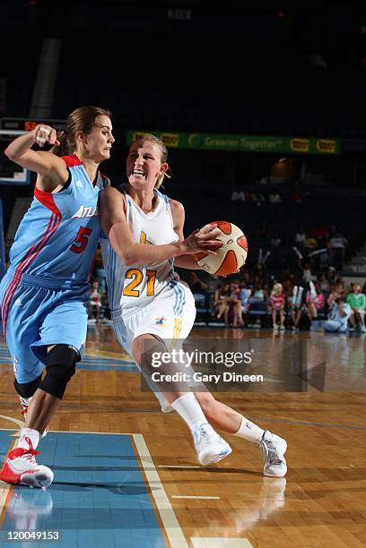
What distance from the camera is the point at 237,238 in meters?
4.21

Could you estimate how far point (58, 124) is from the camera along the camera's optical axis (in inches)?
693

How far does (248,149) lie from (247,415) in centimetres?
2422

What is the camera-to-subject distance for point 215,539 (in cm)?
335

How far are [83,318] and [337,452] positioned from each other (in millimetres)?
2191

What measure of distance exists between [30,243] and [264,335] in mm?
13978

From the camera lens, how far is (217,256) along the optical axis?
4184 millimetres

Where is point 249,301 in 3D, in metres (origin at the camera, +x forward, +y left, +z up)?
(21.52, -1.83, -0.75)

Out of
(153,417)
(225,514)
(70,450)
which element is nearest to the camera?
(225,514)

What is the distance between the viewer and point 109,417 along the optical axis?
6.45 meters

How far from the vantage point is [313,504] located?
402 centimetres

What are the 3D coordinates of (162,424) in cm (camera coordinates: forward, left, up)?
(618, 16, -119)

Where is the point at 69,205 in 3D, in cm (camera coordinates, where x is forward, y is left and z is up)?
(410, 59, 36)

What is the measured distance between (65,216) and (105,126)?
0.56 metres

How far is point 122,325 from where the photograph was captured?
4.32 m

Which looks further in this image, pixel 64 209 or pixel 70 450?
pixel 70 450

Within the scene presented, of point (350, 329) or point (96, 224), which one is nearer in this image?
point (96, 224)

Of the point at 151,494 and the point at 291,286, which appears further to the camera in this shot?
the point at 291,286

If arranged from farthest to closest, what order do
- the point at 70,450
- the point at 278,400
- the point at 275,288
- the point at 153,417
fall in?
the point at 275,288
the point at 278,400
the point at 153,417
the point at 70,450

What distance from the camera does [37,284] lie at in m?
4.20

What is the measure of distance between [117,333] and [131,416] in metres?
2.27

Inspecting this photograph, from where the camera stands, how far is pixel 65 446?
17.0ft

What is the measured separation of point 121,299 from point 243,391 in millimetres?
4490
